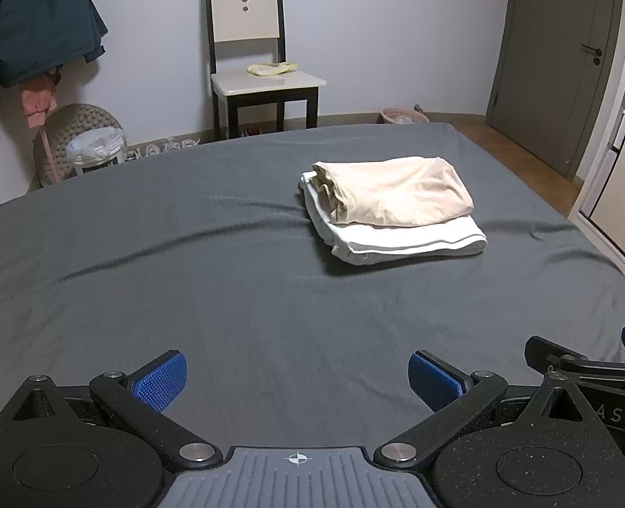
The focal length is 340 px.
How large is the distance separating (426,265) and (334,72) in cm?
179.6

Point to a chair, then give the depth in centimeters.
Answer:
(246, 22), 135.3 centimeters

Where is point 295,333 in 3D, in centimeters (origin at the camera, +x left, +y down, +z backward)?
(1.5, 7.0, -29.7)

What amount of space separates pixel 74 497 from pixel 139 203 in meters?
0.471

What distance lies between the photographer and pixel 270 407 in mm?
243

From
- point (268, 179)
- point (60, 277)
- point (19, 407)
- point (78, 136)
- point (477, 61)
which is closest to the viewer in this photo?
point (19, 407)

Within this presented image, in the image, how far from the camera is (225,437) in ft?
0.727

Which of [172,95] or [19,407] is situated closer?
[19,407]

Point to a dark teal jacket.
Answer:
(31, 25)

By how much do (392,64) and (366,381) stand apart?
2.161 m

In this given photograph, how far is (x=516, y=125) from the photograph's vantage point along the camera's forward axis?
7.603 ft

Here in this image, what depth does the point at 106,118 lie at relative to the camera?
138.5 cm

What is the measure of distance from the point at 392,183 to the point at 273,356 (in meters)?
0.250

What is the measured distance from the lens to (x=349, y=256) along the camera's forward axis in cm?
34.1

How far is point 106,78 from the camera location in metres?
1.277

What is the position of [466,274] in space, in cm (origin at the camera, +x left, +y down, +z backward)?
(-17.3, 2.1, -36.2)

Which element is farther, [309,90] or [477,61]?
[477,61]

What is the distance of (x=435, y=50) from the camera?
197.2 centimetres

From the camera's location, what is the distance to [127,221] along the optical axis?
418 mm

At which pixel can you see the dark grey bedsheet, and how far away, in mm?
(252, 283), 341 mm
